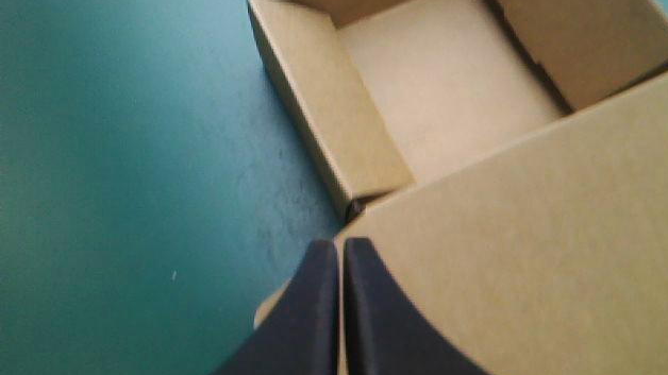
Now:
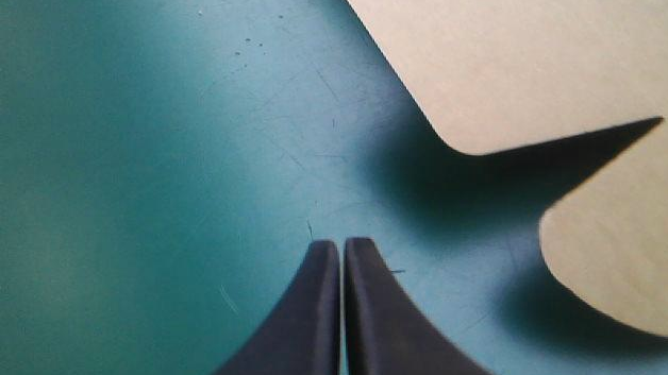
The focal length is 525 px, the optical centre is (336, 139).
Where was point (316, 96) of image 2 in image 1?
out of view
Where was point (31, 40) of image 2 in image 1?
[16, 315]
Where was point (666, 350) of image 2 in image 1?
out of view
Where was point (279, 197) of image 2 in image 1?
out of view
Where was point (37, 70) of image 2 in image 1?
[27, 353]
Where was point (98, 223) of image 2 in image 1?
out of view
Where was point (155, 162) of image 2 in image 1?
out of view
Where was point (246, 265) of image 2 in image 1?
out of view
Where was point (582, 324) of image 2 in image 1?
out of view
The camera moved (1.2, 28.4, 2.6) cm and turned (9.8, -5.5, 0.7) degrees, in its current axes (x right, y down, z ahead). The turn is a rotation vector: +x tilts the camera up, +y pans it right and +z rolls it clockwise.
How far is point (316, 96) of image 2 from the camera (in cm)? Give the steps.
In image 1: out of view, so can't triangulate
Depth ≈ 33.8 cm
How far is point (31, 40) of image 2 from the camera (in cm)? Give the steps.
In image 1: (16, 315)
Lens distortion: small
With the camera's turn undone = (16, 315) rotated by (-9.8, 5.5, -0.7) degrees = (64, 413)
Parallax in y = 413 - 40 = 373 px
Pixels from centre = 413 - 139 = 274 px
Depth = (focal length × move down - pixels from centre × move ahead) / parallax = (525 × 28.4 - 274 × 2.6) / 373 = (14910 - 712.4) / 373 = 14197.6 / 373 = 38.1 cm
